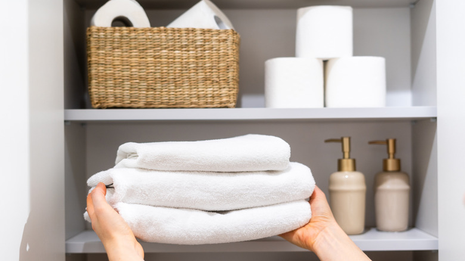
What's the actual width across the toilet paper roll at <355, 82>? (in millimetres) 112 millimetres
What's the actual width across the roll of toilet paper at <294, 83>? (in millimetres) 107 millimetres
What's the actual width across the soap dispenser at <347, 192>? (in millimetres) 71 millimetres
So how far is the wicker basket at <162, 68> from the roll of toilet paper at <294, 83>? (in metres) 0.243 metres
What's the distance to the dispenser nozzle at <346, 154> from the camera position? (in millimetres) 1276 millimetres
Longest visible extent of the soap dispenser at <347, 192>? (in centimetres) 18.4 centimetres
